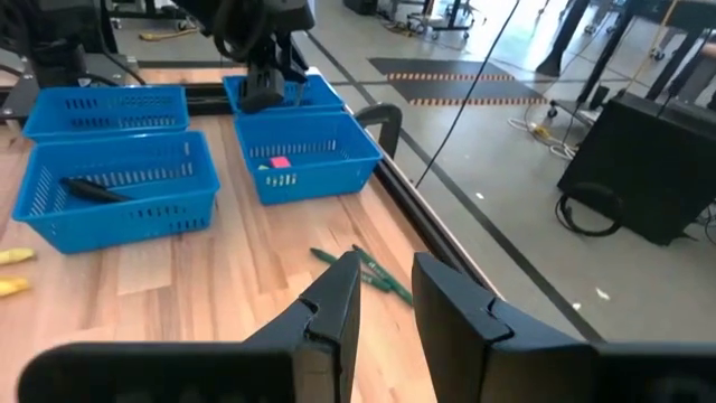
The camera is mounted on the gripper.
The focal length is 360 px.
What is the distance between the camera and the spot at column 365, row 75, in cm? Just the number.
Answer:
311.8
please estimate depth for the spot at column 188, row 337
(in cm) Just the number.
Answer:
28.1
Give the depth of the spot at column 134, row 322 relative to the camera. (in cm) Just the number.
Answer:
28.3
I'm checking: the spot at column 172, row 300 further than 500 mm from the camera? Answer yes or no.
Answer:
No.
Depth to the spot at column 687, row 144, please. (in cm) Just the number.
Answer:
159.6
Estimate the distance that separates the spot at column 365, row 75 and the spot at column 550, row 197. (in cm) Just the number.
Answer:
182.0
